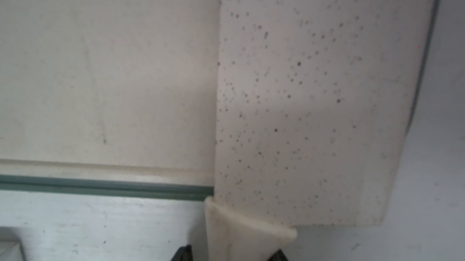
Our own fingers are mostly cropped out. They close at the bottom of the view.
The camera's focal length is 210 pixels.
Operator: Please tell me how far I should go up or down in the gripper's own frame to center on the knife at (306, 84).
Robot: up: 2.8 inches
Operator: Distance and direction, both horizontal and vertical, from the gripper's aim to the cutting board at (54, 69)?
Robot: left: 2.5 inches, then up: 3.0 inches
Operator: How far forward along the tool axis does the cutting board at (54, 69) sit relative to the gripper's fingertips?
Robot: roughly 0.7 inches
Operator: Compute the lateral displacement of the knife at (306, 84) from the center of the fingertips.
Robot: right: 1.1 inches
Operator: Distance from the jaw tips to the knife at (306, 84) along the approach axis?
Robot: roughly 0.4 inches
